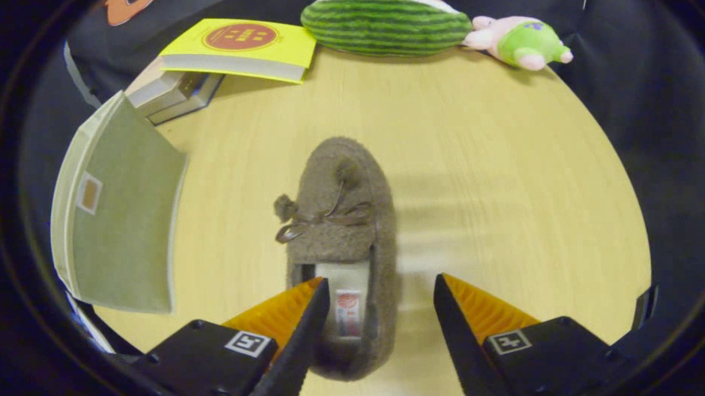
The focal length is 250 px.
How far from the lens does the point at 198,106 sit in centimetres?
36.6

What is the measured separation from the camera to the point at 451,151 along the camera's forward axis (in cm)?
26.6

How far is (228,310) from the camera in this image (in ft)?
0.73

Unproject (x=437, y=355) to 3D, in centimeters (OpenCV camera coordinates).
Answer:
(7.4, 17.3, 17.6)

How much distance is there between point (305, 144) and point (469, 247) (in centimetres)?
23.3

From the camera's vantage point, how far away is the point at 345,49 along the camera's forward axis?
1.158 feet

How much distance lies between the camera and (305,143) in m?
0.30

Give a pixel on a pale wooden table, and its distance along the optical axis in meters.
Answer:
(493, 211), 0.229 meters

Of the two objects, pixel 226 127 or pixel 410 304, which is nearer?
pixel 410 304

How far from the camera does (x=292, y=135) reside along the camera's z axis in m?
0.31

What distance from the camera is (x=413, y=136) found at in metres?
0.28

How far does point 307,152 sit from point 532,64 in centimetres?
39.2

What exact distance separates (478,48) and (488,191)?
320 millimetres

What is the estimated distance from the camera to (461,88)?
0.31 metres

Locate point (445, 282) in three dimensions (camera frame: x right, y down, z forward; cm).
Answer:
(5.4, 5.9, 13.2)

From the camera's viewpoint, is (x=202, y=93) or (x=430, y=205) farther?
(x=202, y=93)

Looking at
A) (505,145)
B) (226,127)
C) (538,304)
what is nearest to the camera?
(538,304)
